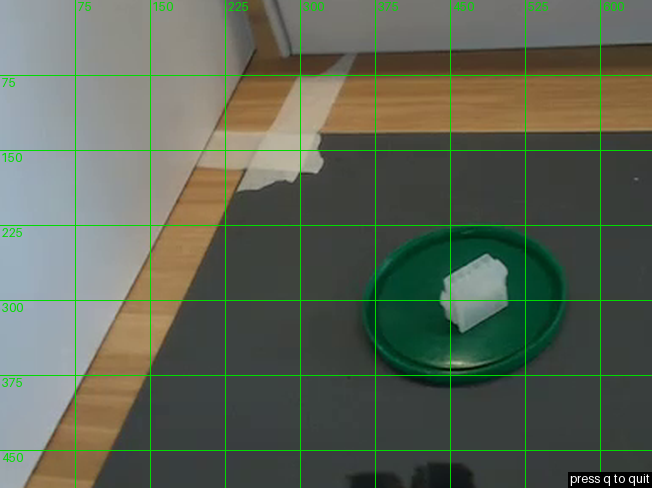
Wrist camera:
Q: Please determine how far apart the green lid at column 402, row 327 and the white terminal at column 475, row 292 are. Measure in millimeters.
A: 36
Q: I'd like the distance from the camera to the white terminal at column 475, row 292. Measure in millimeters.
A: 423
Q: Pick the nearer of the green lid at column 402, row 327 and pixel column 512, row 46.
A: green lid at column 402, row 327
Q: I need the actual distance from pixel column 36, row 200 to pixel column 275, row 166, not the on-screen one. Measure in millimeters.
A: 143
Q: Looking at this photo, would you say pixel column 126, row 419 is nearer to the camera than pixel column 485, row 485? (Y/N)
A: N
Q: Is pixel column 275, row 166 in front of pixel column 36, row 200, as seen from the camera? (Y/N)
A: N
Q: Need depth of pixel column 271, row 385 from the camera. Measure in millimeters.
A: 436
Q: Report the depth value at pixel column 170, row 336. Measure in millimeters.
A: 470
